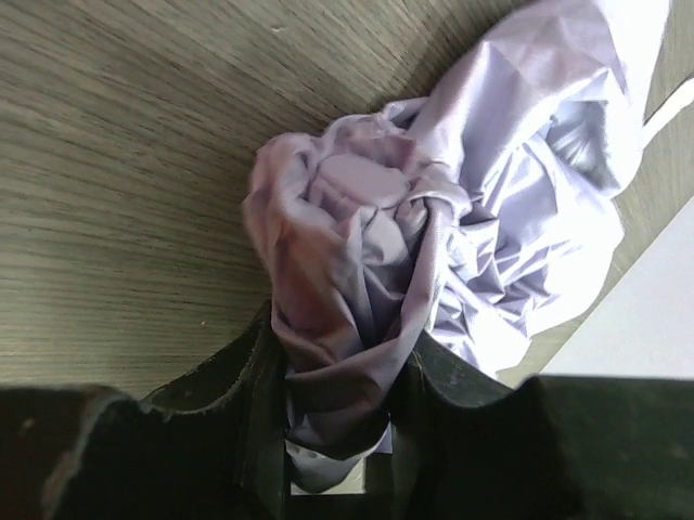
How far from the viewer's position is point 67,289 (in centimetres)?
11.0

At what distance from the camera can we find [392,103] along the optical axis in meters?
0.137

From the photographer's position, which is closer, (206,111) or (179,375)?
(206,111)

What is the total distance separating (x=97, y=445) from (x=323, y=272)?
7.1cm

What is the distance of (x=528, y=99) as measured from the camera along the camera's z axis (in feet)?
0.448

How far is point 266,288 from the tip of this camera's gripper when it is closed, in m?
0.029

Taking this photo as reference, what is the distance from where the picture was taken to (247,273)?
0.146m

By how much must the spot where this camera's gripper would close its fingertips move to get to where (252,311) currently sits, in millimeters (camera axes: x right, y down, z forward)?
(-32, 0, 9)

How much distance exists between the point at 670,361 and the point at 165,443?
2.282ft

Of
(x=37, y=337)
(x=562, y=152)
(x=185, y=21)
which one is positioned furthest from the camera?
(x=562, y=152)

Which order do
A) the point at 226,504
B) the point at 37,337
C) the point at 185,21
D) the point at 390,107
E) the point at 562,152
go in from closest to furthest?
the point at 226,504 → the point at 185,21 → the point at 37,337 → the point at 390,107 → the point at 562,152

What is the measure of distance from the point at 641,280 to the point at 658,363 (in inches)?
4.51

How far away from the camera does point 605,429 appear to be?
32 mm

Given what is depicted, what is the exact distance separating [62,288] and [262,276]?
0.061 metres

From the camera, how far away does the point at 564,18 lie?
14.8 centimetres

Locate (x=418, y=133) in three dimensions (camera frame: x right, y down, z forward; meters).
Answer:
(0.023, -0.043, 0.141)

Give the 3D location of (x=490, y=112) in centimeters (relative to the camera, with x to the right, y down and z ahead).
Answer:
(4.9, -5.1, 14.4)

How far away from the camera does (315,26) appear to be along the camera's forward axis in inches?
4.29

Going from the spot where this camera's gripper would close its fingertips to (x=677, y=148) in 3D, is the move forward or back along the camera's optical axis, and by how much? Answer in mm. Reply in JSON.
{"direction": "forward", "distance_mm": 222}

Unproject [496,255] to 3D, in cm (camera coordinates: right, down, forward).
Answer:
(6.7, -0.3, 19.3)

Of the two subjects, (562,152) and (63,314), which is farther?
(562,152)

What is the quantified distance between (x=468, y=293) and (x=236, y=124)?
115 millimetres

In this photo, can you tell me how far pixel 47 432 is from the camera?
3.2 centimetres

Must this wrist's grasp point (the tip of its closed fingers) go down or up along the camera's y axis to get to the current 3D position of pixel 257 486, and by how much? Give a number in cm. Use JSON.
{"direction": "down", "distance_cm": 2.6}

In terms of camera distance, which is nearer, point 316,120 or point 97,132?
point 97,132

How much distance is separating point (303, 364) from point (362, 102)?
0.081 meters

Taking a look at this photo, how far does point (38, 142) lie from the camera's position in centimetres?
8.8
